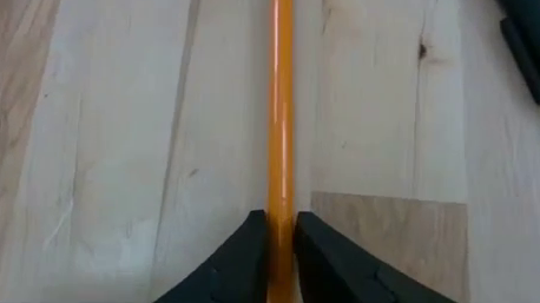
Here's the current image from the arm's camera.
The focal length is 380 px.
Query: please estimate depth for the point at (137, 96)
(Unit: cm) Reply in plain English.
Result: The point at (137, 96) appears at a camera distance of 8.7 centimetres.
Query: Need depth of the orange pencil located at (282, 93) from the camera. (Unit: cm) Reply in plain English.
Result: In this image, the depth of the orange pencil located at (282, 93) is roughly 9.1 centimetres.
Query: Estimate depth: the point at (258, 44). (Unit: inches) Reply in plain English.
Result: From the viewpoint of this photo, the point at (258, 44) is 3.6 inches away.
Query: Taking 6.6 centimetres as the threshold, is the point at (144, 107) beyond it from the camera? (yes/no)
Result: Yes.
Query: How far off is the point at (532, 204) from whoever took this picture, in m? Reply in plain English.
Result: The camera sees the point at (532, 204) at a depth of 0.089 metres.
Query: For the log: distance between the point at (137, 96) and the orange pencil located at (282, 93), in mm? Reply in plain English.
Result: The Euclidean distance from the point at (137, 96) to the orange pencil located at (282, 93) measures 34 millimetres.
